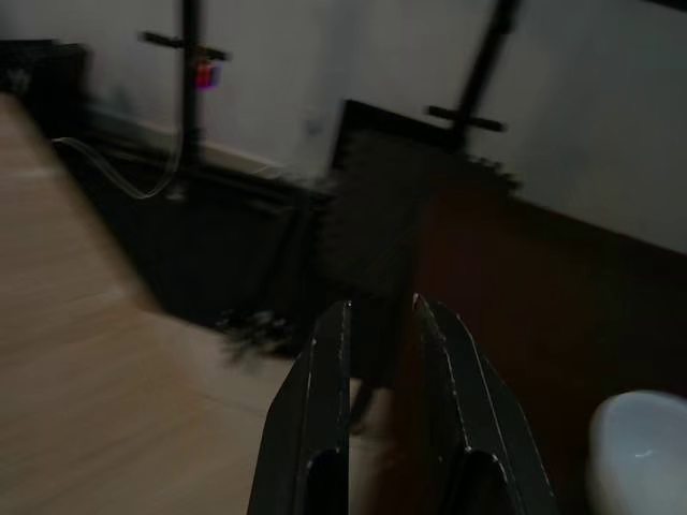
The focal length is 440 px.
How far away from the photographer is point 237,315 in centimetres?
99.8

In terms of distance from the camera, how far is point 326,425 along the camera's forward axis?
0.070m

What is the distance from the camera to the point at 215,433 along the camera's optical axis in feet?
0.738

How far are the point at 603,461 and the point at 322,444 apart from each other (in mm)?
277

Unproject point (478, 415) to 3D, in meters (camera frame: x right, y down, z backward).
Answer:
(0.021, 0.027, -0.072)

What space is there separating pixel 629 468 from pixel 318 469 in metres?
0.289

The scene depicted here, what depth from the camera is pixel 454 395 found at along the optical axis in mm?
75

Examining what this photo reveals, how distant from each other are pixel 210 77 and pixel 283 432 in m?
1.320

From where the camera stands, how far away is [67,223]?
335 mm

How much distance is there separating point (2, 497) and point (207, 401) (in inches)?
3.56

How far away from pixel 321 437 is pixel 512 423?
0.031 metres

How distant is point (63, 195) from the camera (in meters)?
0.362

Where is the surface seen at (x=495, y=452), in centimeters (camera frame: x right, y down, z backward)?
(2.2, 3.0, -6.6)

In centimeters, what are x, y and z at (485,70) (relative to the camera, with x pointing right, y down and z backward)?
(36.7, -49.3, -116.4)

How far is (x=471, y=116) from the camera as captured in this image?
124.0cm

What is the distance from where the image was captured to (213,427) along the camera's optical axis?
227mm

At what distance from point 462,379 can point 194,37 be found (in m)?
1.313

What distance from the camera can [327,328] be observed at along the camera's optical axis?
0.094 m
